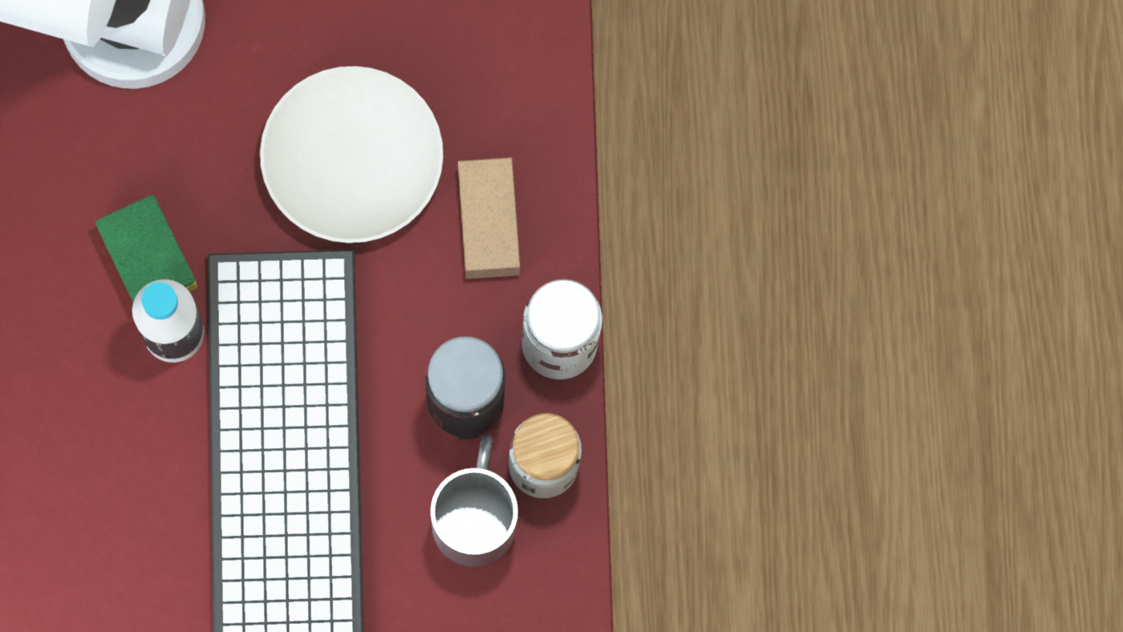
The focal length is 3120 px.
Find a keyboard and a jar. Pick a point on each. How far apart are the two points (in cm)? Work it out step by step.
Keyboard: at (285, 442), depth ≈ 273.5 cm
Jar: at (561, 329), depth ≈ 265.3 cm
Difference in the image plane ≈ 26.1 cm
Depth difference = 273.5 - 265.3 = 8.2 cm
Distance = sqrt(difference in the image plane^2 + depth difference^2) = sqrt(26.1^2 + 8.2^2) = 27.4 cm
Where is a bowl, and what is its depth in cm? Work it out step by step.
Pixel: (351, 154)
Opposite edges: (288, 217), (415, 90)
Span in the image = sqrt((415 - 288)^2 + (217 - 90)^2) = 180 px
Actual span ≈ 16.1 cm
Depth = focal length * actual span / span in the image = 3120 * 16.1 / 180 = 279.1 cm
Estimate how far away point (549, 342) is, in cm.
265.0
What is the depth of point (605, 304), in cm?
368.0
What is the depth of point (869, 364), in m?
3.674
